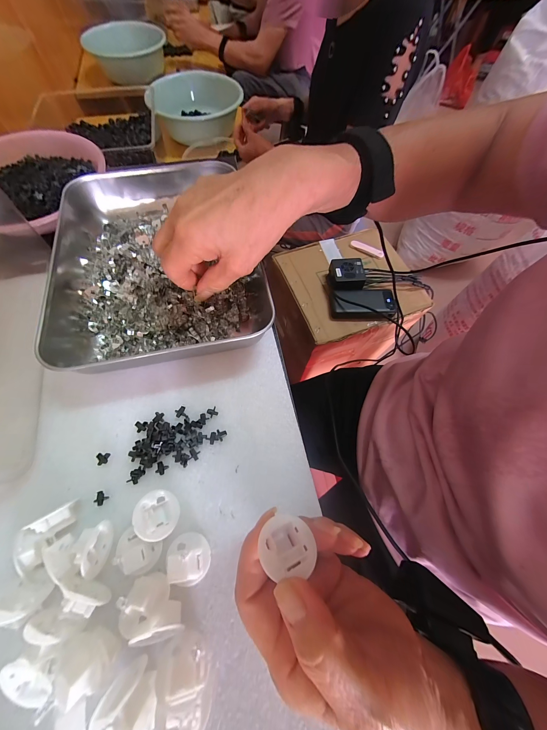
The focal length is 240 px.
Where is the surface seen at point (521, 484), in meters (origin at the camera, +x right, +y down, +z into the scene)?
(0.186, 0.089, 0.179)

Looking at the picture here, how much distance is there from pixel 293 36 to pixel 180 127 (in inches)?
29.76

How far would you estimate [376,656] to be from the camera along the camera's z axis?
11.7 cm

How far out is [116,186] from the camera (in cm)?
29.2

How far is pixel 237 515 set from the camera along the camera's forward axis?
0.637 ft

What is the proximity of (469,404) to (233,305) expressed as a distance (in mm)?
250

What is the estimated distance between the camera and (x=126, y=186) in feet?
0.966

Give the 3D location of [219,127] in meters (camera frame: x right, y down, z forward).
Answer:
(-0.178, -0.780, 0.785)

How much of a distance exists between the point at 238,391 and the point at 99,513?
0.476 feet

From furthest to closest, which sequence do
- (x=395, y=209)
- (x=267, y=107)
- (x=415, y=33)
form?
(x=267, y=107)
(x=415, y=33)
(x=395, y=209)

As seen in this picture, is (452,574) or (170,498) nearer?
(170,498)

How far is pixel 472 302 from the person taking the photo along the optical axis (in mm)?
762

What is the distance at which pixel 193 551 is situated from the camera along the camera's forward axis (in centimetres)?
17.7

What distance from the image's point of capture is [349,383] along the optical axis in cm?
47.3

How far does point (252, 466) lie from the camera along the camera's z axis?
0.688ft

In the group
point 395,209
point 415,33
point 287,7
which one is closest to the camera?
point 395,209

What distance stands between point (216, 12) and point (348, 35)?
208.9cm

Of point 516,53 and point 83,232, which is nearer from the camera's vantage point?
point 83,232

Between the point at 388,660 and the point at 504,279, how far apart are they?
87.9 cm

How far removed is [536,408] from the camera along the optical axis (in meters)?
0.170

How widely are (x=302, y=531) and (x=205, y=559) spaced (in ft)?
0.297

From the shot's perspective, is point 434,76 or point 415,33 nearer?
point 415,33

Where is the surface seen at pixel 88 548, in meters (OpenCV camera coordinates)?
(-0.126, 0.125, 0.162)
